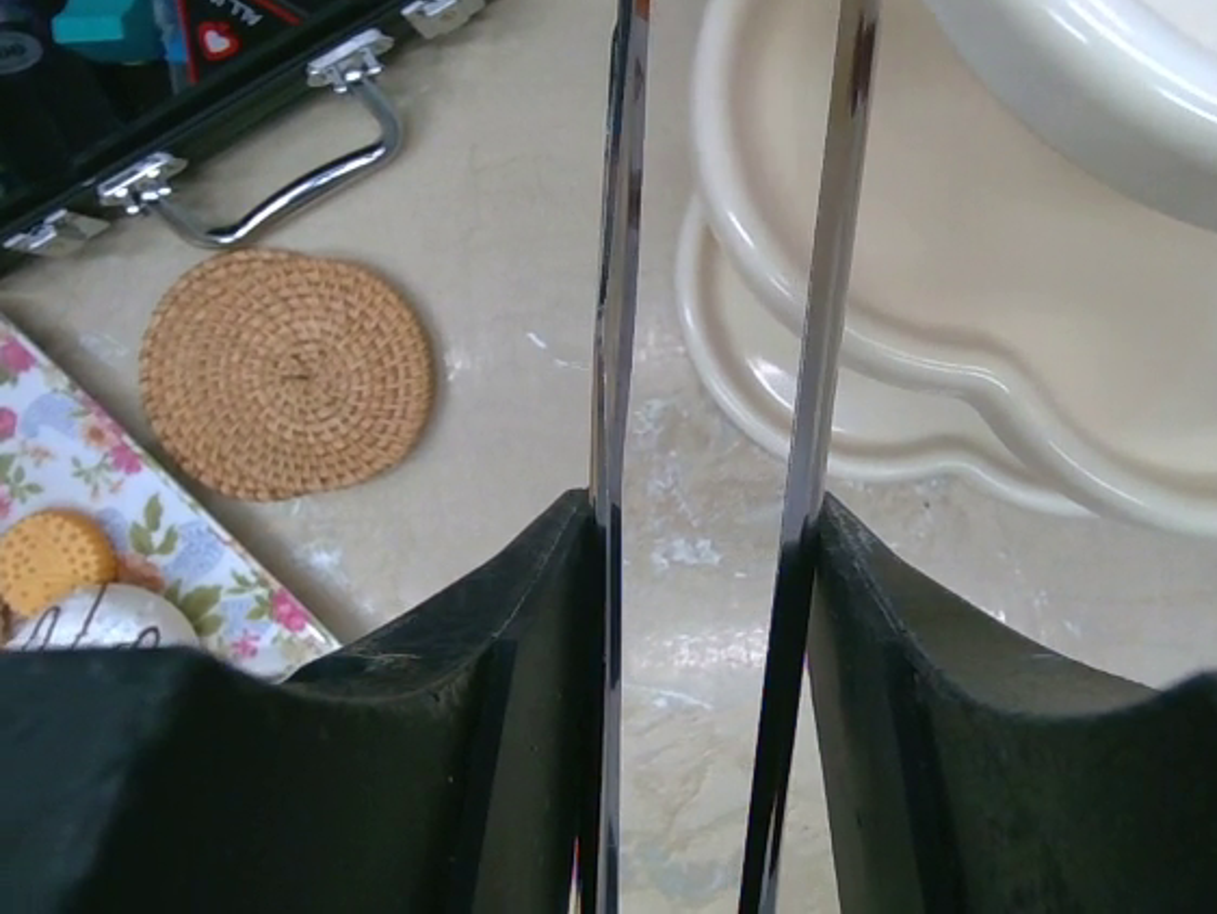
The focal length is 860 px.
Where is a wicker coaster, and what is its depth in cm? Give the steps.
Location: (286, 362)
Opposite edges: (286, 254), (286, 497)
Apparent size = 497 − 254 = 243 px
Actual size ≈ 10.1 cm
Distance = focal length × actual size / apparent size = 860 × 10.1 / 243 = 35.7 cm
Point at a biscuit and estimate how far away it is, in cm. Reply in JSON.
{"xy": [55, 551], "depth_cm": 35.5}
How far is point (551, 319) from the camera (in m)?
0.360
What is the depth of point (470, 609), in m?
0.091
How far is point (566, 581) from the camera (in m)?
0.104
